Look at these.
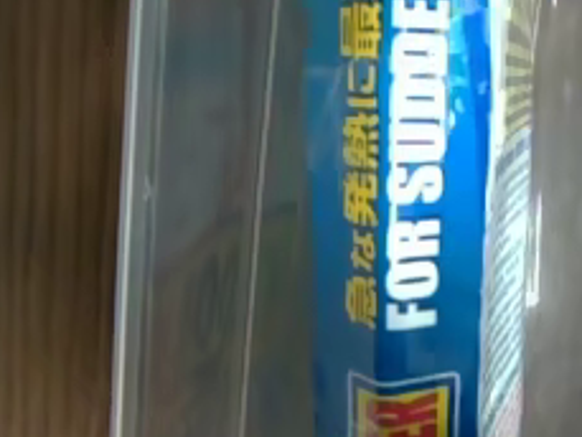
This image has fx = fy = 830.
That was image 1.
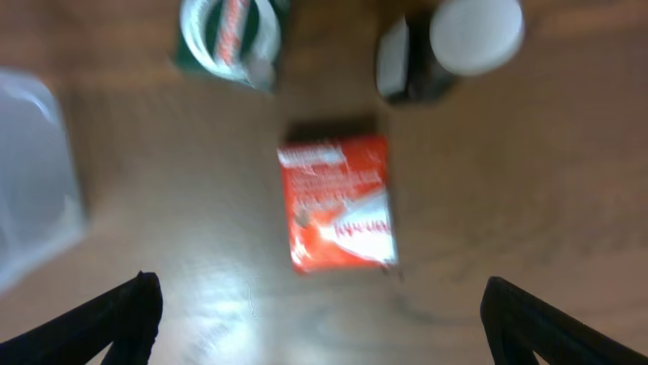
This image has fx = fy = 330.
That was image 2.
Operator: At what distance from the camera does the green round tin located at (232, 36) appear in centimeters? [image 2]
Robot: Estimated at 20 cm.
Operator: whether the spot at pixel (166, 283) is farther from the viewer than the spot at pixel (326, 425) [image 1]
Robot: yes
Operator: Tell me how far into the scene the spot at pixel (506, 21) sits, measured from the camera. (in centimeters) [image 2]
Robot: The depth is 13 cm.
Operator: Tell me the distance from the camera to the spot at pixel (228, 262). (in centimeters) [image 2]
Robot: 25 cm.
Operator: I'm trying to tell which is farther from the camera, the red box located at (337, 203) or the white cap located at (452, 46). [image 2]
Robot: The red box, by depth.
